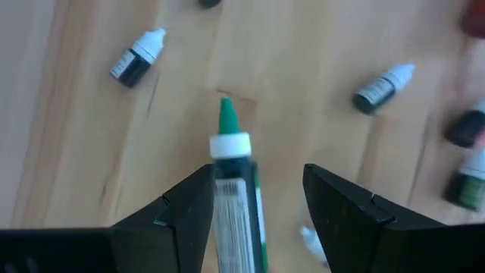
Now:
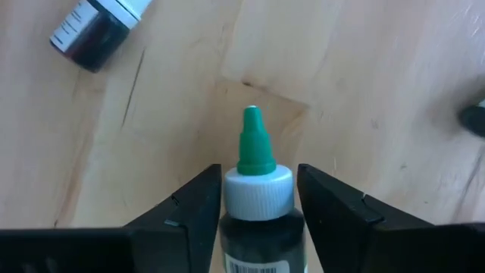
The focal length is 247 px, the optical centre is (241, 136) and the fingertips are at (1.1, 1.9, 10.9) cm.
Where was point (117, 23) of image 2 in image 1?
[144, 61]
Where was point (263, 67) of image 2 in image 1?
[229, 78]
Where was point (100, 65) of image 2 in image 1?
[134, 85]
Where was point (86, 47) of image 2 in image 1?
[128, 75]
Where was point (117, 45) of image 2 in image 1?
[143, 73]
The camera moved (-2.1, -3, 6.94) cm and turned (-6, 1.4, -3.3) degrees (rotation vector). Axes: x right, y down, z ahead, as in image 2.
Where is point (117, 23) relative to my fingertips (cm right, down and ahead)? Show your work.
In image 1: (144, 61)
Lens distortion: small
Without the rotation = (144, 61) rotated by (6, -1.4, 3.3) degrees = (138, 25)
Shift in x = 138 - 117 = 21 px
Pixels from centre = 138 - 241 = -103 px
Depth = (focal length * move right - pixels from centre * move ahead) / shift = (247 * (-2.1) - (-103) * 6.94) / 21 = (-518.7 - (-714.82)) / 21 = 196.12 / 21 = 9.3 cm
Right of the camera = (x - centre x) * depth / focal length = (117 - 241) * 9.3 / 247 = -4.7 cm
Down from the camera = (y - centre y) * depth / focal length = (23 - 136) * 9.3 / 247 = -4.3 cm
From the fingertips = (right, down, depth) - fingertips = (-4.7, -4.3, 9.3) - (1.1, 1.9, 10.9) = (-5.8, -6.2, -1.6) cm
Between the fingers? no
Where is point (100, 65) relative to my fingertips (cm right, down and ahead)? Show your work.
In image 1: (134, 85)
Lens distortion: small
Without the rotation = (134, 85) rotated by (6, -1.4, 3.3) degrees = (127, 50)
Shift in x = 127 - 100 = 27 px
Pixels from centre = 127 - 241 = -114 px
Depth = (focal length * move right - pixels from centre * move ahead) / shift = (247 * (-2.1) - (-114) * 6.94) / 27 = (-518.7 - (-791.16)) / 27 = 272.46 / 27 = 10.1 cm
Right of the camera = (x - centre x) * depth / focal length = (100 - 241) * 10.1 / 247 = -5.8 cm
Down from the camera = (y - centre y) * depth / focal length = (65 - 136) * 10.1 / 247 = -2.9 cm
From the fingertips = (right, down, depth) - fingertips = (-5.8, -2.9, 10.1) - (1.1, 1.9, 10.9) = (-6.9, -4.8, -0.8) cm
Between the fingers? no
